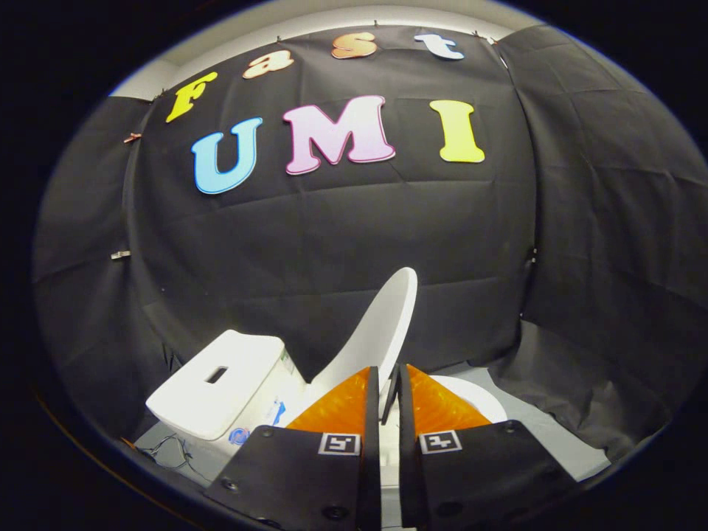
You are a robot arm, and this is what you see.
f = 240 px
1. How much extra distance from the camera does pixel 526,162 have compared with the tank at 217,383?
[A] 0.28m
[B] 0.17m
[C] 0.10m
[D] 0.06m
[A]
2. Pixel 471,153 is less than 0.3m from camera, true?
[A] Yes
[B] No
[B]
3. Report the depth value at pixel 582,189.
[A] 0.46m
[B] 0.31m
[A]
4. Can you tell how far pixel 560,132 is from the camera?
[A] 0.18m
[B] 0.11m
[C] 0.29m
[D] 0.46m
[D]
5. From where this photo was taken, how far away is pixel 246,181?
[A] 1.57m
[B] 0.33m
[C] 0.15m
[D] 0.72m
[D]
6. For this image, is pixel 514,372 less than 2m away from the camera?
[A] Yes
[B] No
[A]
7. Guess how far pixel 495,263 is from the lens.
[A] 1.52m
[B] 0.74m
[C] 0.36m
[B]
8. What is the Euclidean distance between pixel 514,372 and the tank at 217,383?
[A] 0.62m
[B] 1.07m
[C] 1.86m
[B]
